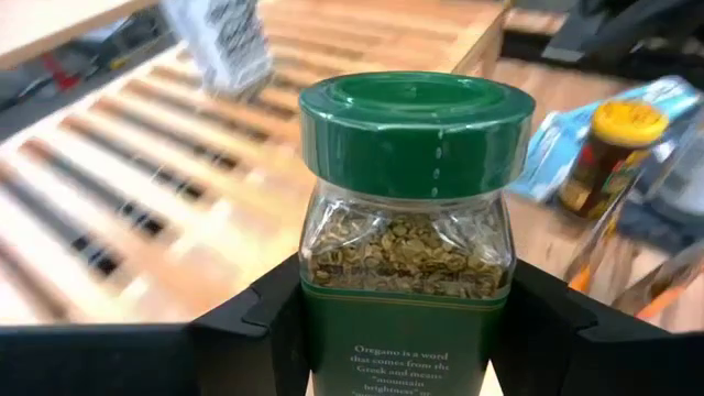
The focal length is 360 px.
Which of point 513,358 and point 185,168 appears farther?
point 185,168

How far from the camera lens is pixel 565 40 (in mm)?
613

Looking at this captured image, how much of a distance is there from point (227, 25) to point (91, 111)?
0.539ft

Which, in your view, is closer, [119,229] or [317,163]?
[317,163]

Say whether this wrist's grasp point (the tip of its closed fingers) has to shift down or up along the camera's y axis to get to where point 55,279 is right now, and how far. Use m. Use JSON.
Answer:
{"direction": "down", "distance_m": 0.021}

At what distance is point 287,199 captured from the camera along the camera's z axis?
0.662 feet

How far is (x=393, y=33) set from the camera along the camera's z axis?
330mm

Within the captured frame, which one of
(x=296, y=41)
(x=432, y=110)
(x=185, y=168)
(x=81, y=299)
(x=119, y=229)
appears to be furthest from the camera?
(x=296, y=41)

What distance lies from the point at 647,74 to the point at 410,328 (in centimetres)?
65.1

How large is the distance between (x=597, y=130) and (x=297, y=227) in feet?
0.882

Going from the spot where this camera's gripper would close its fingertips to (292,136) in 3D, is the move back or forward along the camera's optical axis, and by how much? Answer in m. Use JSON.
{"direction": "forward", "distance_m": 0.130}

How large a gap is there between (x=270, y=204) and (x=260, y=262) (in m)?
0.038

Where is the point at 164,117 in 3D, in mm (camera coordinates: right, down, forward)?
(-147, -66, 274)

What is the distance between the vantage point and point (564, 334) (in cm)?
6.2

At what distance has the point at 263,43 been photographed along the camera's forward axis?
0.799ft

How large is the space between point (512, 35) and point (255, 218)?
25.70 inches

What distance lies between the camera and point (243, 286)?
0.167 m

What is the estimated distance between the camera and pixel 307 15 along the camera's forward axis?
1.265 feet

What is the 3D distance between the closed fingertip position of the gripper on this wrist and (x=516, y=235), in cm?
30.1

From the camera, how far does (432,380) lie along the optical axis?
0.081 metres

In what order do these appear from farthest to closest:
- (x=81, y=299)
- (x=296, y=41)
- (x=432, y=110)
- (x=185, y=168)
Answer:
1. (x=296, y=41)
2. (x=185, y=168)
3. (x=81, y=299)
4. (x=432, y=110)

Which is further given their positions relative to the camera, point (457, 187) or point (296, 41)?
point (296, 41)

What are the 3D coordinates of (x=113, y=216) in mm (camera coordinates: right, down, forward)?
(-143, 8, 209)

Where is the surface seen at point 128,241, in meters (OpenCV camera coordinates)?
(-0.125, 0.021, 0.195)

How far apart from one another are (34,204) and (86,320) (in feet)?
0.372

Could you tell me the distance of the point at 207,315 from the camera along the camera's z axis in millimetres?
66

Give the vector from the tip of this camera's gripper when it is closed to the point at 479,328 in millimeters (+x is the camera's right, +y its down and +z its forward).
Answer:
(16, 7, -36)
